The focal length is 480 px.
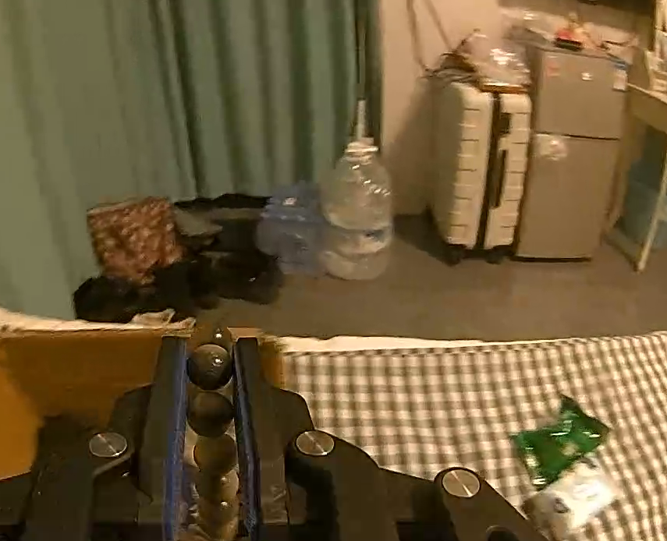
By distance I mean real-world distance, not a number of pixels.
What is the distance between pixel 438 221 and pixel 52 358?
65.87 inches

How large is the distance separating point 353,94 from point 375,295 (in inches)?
32.64

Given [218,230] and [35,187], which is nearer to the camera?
[35,187]

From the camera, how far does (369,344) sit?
50.2 centimetres

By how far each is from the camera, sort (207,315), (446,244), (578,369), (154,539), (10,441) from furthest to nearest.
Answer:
(446,244), (207,315), (578,369), (10,441), (154,539)

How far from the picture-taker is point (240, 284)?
1535 mm

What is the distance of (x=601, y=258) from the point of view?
1.831 m

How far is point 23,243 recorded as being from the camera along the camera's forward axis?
95.3 cm

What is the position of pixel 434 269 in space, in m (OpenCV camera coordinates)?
(0.370, 0.000, 1.733)

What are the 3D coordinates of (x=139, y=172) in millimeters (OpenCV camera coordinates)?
(-737, -376, 1707)

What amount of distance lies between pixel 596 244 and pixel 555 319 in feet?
1.537

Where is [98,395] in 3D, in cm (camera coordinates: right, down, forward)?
(-17.3, 10.0, 32.6)

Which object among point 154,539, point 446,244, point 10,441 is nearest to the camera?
point 154,539

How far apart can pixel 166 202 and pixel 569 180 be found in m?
1.514

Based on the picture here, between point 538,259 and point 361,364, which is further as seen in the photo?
point 538,259

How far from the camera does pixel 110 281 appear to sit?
1.436 meters

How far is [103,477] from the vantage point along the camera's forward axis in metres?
0.066

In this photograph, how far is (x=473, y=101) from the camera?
1.449 meters

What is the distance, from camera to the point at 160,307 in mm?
1364

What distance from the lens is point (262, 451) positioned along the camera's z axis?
7.8 cm

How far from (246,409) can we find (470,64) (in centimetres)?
166.8

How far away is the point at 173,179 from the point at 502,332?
1.456m

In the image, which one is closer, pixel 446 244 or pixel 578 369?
pixel 578 369
